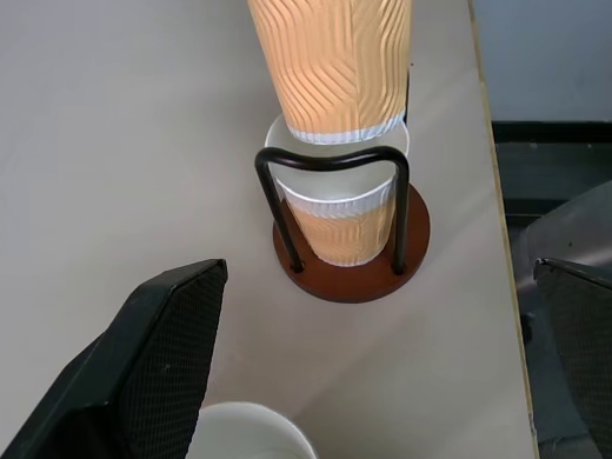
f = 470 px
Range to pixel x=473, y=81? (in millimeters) 363 millimeters
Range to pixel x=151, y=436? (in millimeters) 67 millimeters
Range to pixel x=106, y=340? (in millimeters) 68 millimeters
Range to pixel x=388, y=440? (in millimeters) 249 millimeters
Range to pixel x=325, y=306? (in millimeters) 290 millimeters
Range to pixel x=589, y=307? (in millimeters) 80 millimeters
